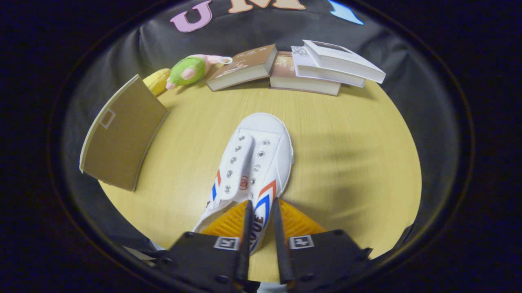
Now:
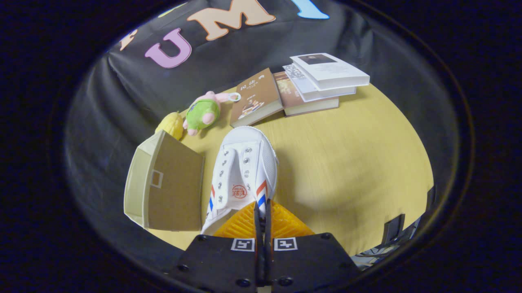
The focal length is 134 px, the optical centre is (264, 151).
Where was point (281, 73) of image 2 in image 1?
[287, 52]
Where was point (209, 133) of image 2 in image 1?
[187, 90]
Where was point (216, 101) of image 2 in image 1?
[205, 60]
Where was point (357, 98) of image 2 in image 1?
[362, 96]
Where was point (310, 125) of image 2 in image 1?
[293, 102]
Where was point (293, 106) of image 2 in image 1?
[281, 77]
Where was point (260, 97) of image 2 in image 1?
[248, 62]
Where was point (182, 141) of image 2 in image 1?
[160, 96]
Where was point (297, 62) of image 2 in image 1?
[308, 44]
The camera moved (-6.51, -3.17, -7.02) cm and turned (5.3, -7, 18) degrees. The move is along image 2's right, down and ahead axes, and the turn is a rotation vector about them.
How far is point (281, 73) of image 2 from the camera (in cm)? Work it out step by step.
Match in image 1: (287, 52)
Lens distortion: too large to triangulate
Depth ≈ 45.9 cm
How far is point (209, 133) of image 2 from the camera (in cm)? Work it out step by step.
Match in image 1: (187, 90)
Lens distortion: too large to triangulate
Depth ≈ 45.1 cm
